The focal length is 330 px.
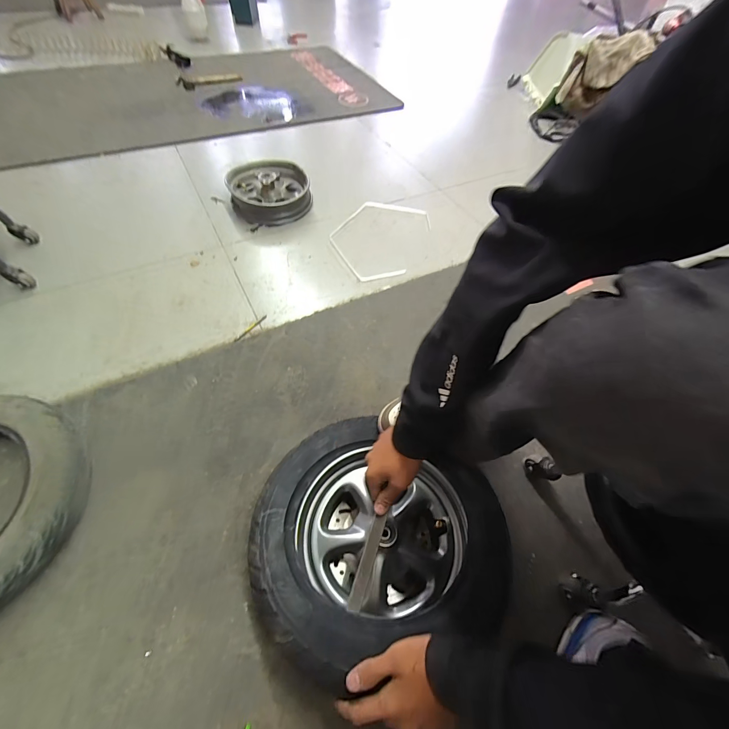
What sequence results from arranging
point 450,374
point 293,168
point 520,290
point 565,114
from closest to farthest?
point 520,290
point 450,374
point 293,168
point 565,114

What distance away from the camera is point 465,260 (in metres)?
1.03

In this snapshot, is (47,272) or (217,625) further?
(47,272)

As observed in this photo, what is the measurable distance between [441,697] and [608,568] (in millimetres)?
406

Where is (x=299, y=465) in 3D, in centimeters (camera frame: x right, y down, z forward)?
(-10.7, 16.6, 54.4)

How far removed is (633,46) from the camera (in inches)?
60.53

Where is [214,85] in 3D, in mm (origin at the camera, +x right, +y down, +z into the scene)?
(-885, -1643, 1948)

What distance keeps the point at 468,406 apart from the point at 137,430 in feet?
2.14

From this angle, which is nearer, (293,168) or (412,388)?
(412,388)

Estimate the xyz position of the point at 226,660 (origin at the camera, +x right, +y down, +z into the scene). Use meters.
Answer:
(-0.197, 0.424, 0.473)

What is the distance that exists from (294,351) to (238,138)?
51.84 inches

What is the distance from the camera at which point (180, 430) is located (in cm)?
66.4

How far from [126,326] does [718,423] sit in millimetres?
1004

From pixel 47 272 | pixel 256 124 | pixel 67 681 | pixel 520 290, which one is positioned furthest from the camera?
pixel 256 124

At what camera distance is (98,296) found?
0.87 metres

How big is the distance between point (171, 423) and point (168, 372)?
0.14 meters

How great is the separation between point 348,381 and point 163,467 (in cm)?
39.6

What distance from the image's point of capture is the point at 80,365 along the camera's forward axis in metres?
0.76

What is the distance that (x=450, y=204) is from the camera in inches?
47.75

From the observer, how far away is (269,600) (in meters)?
0.42

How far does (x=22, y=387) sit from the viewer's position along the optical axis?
2.348ft

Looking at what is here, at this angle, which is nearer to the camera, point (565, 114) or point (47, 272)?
point (47, 272)

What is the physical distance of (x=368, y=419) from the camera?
0.63 meters
